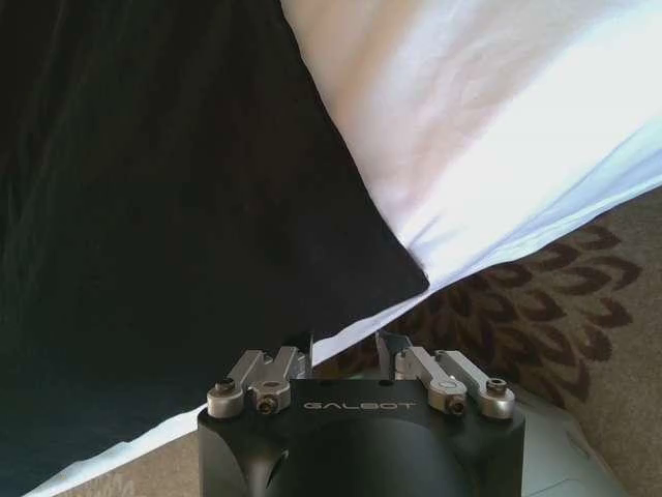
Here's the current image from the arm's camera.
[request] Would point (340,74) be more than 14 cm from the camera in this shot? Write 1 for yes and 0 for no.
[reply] 1
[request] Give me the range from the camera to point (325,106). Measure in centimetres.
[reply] 22.4 cm or so.
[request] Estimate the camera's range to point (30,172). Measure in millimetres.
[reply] Maybe 302 mm.
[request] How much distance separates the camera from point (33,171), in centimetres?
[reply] Close to 30.0 cm.
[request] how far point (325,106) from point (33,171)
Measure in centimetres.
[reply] The distance is about 23.2 cm.
